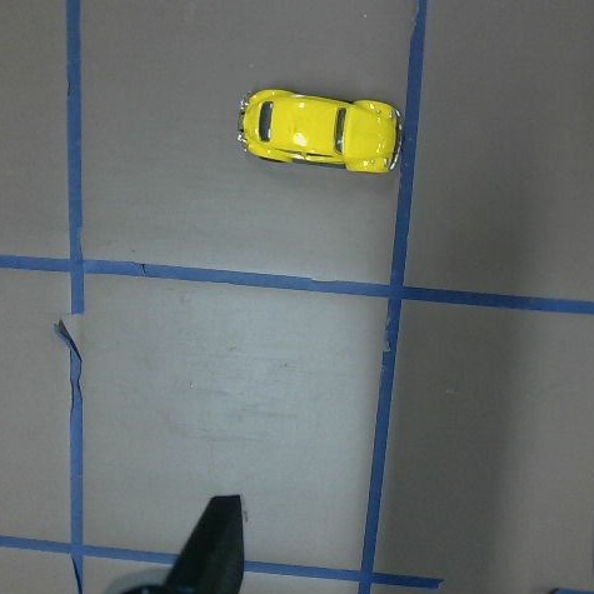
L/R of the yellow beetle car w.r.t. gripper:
left
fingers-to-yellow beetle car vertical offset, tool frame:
15.2 cm up
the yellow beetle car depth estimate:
39.2 cm
